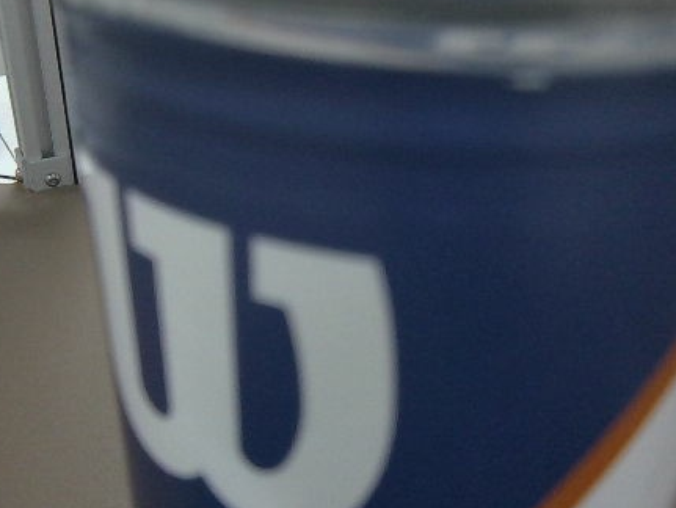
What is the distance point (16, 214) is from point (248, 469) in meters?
0.38

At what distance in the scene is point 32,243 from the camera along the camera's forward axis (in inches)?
17.35

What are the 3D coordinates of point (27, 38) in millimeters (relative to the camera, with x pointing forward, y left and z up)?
(451, 197, 137)

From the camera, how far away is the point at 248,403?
0.15 metres

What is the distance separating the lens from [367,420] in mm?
148

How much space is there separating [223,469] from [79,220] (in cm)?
34.8

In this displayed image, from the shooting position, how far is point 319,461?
15.1cm

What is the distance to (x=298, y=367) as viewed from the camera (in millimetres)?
142

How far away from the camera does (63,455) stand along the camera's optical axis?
0.29 meters

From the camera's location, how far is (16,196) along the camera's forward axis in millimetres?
490

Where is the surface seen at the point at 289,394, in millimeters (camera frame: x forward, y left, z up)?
(144, 10, -28)

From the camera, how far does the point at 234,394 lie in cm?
15.4

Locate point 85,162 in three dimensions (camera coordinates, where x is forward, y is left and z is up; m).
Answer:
(0.488, 0.172, 0.063)

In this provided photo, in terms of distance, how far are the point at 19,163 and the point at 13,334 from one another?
17.7cm

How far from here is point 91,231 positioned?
0.45 m
